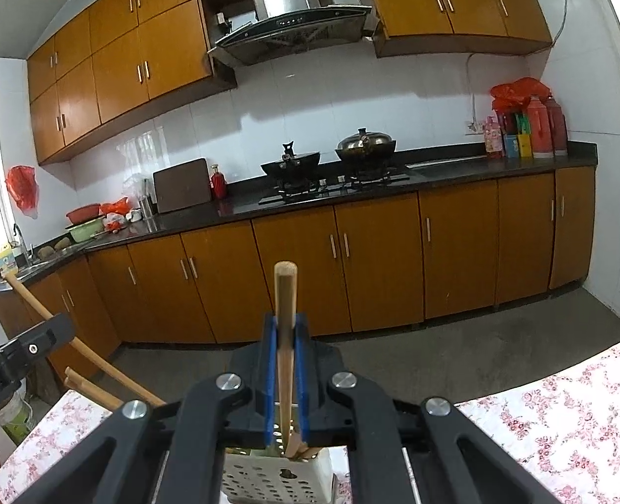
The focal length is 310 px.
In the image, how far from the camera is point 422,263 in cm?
135.8

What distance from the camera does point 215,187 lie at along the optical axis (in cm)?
181.5

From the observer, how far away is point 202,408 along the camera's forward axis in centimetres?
6.6

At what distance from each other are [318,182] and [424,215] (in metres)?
0.546

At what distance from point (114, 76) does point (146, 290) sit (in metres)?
1.322

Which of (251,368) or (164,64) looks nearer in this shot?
(251,368)

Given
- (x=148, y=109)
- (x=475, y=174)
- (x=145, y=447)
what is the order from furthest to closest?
(x=148, y=109), (x=475, y=174), (x=145, y=447)

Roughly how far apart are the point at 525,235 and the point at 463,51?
3.835 ft

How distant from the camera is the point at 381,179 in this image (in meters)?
1.399

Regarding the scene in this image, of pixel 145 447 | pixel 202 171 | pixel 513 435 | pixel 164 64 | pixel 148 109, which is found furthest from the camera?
pixel 202 171

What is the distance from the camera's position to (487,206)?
4.030ft

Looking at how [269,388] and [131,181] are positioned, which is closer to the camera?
[269,388]

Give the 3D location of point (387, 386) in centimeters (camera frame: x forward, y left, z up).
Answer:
(118.9, -34.3, -57.3)

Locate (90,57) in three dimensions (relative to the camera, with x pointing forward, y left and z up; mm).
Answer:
(1268, 1383, 1266)

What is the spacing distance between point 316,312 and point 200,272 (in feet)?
2.027

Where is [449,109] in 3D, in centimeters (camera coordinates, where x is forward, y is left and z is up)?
(159.2, -88.1, 86.8)

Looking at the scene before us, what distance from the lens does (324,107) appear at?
1671 millimetres

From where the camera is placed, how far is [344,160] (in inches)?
58.32

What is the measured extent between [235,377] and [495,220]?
1486mm

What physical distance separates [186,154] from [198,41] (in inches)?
31.25

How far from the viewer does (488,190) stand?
1.204 metres

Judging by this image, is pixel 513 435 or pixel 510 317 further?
pixel 510 317

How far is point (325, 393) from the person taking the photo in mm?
79
